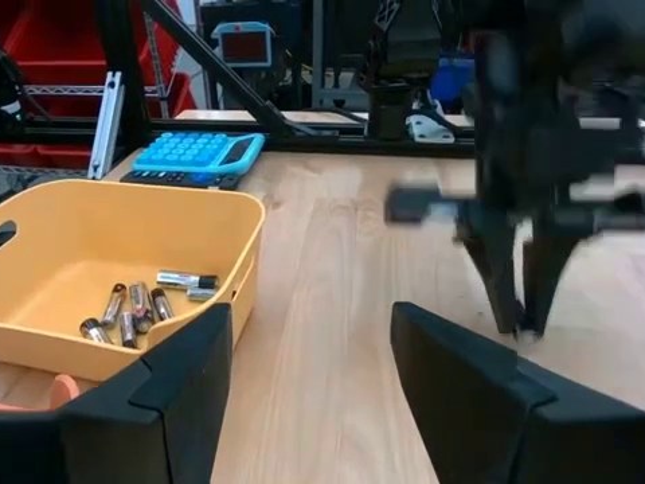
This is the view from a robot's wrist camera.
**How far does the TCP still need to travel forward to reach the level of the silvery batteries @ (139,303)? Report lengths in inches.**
Roughly 7.5 in.

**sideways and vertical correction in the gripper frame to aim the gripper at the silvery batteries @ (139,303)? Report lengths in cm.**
The gripper should go 11.0 cm left and 9.6 cm down.

